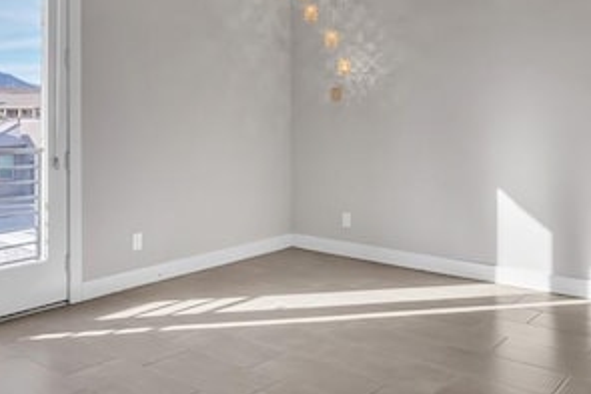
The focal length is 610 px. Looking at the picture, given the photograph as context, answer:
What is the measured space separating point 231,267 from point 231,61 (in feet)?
5.92

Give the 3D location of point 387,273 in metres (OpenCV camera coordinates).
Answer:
(0.76, 0.62, 5.23)

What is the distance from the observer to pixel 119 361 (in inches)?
132

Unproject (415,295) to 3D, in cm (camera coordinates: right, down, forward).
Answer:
(87, 70, 460)

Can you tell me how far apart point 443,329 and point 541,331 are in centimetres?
57

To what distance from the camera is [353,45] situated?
5.50 metres

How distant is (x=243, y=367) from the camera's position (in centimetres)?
330

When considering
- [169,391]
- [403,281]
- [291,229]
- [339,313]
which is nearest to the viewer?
[169,391]

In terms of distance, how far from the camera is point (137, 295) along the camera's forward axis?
454cm

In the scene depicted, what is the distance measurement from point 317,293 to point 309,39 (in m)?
2.51

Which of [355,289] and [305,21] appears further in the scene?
[305,21]

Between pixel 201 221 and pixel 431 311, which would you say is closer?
pixel 431 311

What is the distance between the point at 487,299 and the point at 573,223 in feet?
2.71

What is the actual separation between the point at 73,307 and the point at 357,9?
342 centimetres

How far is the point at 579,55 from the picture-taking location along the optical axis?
4.32 meters

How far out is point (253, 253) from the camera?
5.76m

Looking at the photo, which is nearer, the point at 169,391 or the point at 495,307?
the point at 169,391

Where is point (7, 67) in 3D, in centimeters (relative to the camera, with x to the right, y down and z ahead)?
(-183, -83, 380)

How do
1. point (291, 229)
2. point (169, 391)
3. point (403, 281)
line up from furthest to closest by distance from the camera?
point (291, 229), point (403, 281), point (169, 391)

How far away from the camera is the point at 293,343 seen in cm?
365

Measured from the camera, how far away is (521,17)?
455cm

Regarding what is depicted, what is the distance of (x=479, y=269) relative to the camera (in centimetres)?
497

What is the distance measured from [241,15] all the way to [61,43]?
6.04 ft
